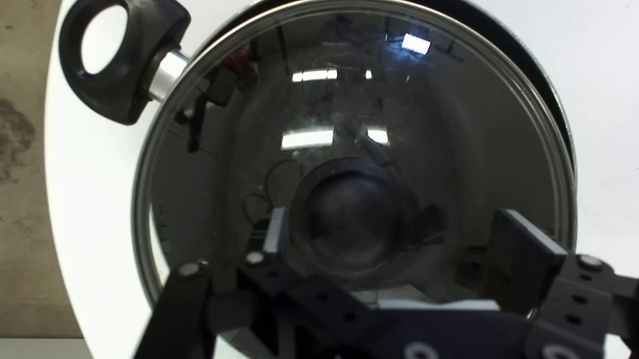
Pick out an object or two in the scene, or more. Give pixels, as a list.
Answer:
- lid [349, 124]

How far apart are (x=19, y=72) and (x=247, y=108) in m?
1.24

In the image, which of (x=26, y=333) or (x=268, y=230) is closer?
(x=268, y=230)

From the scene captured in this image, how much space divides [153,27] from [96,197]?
20.5 centimetres

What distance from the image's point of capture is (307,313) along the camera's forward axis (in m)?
0.09

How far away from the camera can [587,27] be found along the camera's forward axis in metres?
0.29

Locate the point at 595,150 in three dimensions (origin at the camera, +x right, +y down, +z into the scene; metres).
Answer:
(0.229, -0.024, 0.304)

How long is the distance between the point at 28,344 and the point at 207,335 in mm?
1455

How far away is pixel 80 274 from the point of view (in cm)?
36.6

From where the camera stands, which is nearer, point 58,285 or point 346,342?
point 346,342

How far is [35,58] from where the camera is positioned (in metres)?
1.07

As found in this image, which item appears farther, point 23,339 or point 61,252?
point 23,339

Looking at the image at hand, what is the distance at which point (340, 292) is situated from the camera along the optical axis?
0.09 metres

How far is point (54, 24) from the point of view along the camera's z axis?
3.454 ft

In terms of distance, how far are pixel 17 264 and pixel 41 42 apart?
0.69m

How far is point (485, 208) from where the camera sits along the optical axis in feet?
0.69

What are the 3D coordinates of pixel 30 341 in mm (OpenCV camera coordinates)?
(-918, 513, 1166)

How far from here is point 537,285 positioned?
0.13 m
